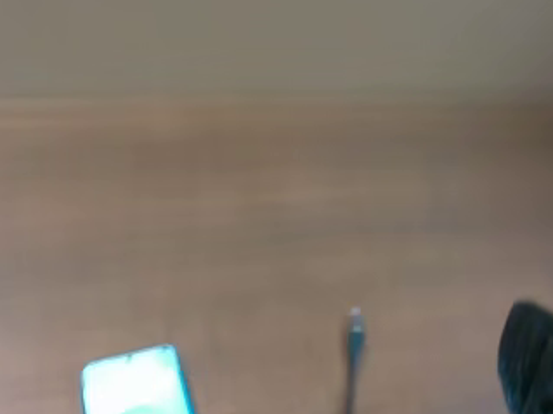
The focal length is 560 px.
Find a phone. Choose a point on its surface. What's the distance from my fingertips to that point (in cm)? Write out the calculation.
Where the fingertips would meet: at (231, 328), depth ≈ 9.5 cm
Phone: at (137, 406), depth ≈ 37.8 cm
Forward = object depth - fingertip depth = 37.8 - 9.5 = 28.3 cm
Right of the fingertips ≈ -6.6 cm
Down from the fingertips ≈ 15.3 cm
Straight-line distance = √(forward² + right² + down²) = √(28.3² + (-6.6)² + 15.3²) = 32.8 cm
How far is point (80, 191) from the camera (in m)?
0.536
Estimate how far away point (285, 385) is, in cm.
40.8
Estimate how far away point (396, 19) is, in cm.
66.6
